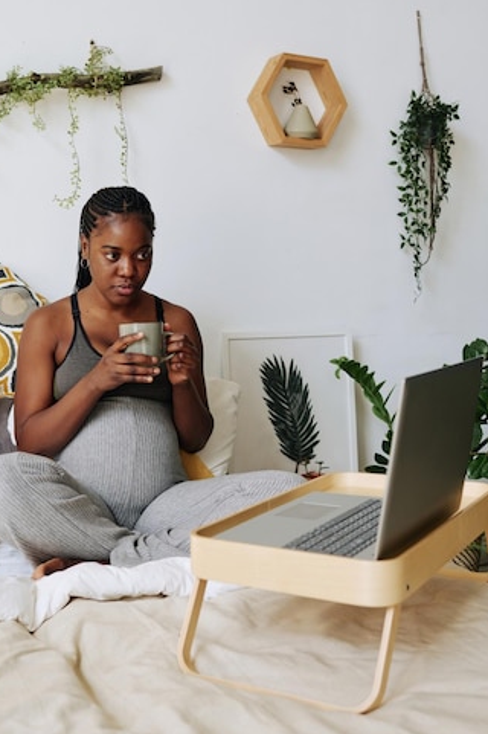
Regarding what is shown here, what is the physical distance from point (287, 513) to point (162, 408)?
2.79ft

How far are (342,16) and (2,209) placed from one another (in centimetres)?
132

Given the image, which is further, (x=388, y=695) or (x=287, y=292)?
(x=287, y=292)

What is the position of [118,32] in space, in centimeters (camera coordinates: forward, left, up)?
(288, 37, 99)

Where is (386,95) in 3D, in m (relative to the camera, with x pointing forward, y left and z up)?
(3.31, -0.48, 0.92)

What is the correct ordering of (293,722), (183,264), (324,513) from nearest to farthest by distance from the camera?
(293,722) < (324,513) < (183,264)

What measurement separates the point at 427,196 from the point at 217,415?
1.25 m

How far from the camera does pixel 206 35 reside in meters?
3.01

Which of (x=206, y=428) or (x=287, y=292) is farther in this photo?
(x=287, y=292)

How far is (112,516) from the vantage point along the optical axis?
7.33ft

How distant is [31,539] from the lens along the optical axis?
6.55 feet

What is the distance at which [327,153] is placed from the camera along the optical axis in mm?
3242

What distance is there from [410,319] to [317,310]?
0.37 meters

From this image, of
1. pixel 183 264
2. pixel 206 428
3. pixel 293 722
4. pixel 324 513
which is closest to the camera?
pixel 293 722

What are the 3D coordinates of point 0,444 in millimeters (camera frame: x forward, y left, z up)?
(2369, 585, -187)

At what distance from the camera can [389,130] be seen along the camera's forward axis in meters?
3.32

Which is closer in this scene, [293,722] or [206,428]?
[293,722]

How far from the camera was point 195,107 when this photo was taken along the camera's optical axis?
3010 millimetres

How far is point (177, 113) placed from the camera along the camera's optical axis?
2.99 meters

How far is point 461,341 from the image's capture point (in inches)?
138

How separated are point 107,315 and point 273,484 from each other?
2.01 ft

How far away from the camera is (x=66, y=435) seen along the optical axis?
87.2 inches

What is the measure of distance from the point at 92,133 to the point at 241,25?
62cm
